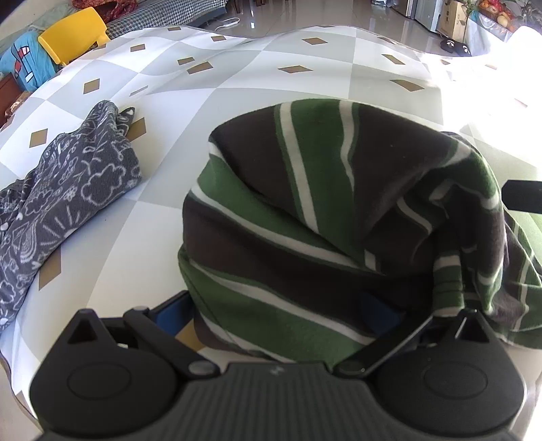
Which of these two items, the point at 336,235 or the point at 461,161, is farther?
the point at 336,235

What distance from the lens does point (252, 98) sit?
274 mm

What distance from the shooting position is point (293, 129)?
0.099m

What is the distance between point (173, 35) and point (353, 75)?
2.081 ft

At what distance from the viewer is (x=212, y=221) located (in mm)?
125

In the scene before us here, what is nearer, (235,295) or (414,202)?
(414,202)

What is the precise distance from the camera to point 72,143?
211mm

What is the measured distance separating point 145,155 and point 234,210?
0.193m

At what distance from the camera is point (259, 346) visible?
0.116 m

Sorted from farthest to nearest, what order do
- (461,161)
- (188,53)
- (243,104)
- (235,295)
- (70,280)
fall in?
(188,53)
(243,104)
(70,280)
(235,295)
(461,161)

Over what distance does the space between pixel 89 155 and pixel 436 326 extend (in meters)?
0.310

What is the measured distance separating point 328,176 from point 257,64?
366 millimetres

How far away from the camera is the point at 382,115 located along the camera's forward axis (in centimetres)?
8.4

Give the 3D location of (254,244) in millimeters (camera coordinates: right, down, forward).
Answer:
(-10, 5, 117)

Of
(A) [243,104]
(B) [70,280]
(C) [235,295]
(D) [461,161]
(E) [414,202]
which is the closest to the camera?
(D) [461,161]

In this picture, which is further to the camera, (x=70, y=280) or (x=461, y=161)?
(x=70, y=280)

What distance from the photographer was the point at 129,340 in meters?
0.078

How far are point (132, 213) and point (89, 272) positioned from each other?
0.226ft

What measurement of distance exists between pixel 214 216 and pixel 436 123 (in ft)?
0.943

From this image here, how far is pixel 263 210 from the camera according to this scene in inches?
4.57

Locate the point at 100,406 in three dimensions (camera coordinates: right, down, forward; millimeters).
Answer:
(-41, 40, 37)

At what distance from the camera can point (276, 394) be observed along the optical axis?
49mm

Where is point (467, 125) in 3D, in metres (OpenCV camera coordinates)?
(0.261, -0.148, 0.246)
